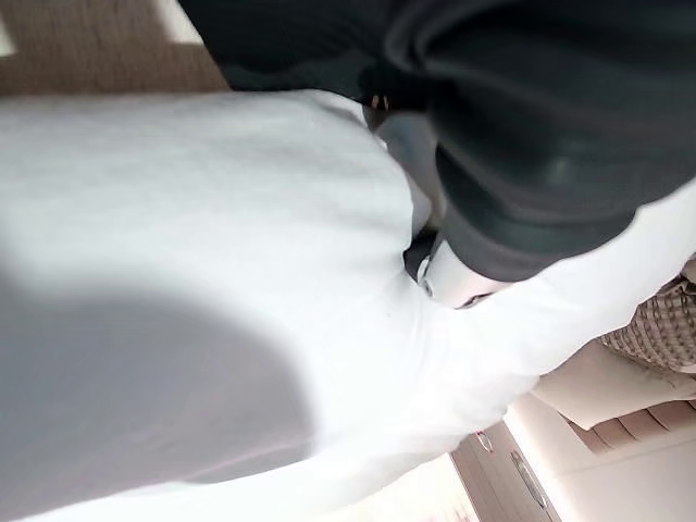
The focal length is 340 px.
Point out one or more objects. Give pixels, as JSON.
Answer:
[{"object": "white pillow", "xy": [197, 240]}]

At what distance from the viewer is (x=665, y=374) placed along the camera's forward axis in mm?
864
